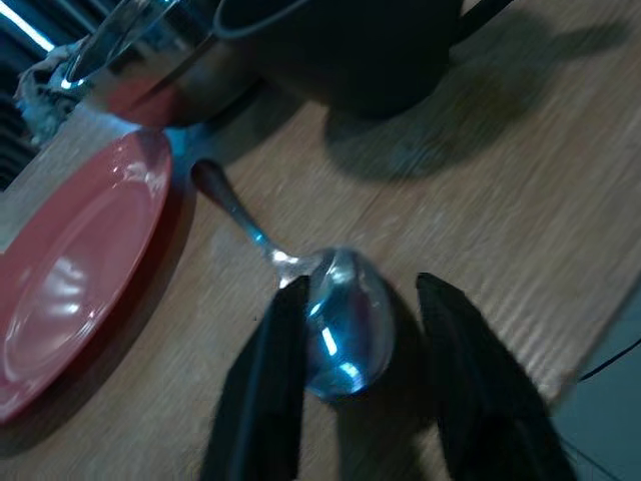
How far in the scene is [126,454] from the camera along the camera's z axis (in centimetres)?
15.0

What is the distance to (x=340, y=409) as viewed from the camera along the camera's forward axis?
0.114 m

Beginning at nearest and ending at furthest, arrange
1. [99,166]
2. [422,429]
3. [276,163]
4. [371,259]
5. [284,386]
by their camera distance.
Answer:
[284,386]
[422,429]
[371,259]
[276,163]
[99,166]

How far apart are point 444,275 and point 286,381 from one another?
0.065 metres

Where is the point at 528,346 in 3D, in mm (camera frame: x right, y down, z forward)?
(51, 27, 100)

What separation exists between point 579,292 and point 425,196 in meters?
0.054

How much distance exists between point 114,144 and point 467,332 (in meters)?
0.288

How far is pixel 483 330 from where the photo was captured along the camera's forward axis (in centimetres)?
8.5

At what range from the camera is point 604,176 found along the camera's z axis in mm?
110

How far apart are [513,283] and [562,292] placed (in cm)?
1.2

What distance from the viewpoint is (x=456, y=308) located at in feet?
0.309

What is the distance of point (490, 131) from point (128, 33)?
0.901ft

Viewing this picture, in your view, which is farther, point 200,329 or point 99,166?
point 99,166

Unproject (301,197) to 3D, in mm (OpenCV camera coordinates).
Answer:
(-8, -16, 169)

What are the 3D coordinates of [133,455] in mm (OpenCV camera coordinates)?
(-69, 81, 148)

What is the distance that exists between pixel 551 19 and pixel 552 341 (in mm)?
115

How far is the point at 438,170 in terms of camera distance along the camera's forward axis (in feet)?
0.457

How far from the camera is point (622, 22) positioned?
0.126m

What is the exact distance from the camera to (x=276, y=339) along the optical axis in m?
0.083

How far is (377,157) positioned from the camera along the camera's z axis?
6.18 inches

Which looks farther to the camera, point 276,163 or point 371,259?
point 276,163

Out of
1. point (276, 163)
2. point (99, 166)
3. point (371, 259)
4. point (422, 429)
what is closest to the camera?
point (422, 429)

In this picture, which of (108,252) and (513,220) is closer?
(513,220)
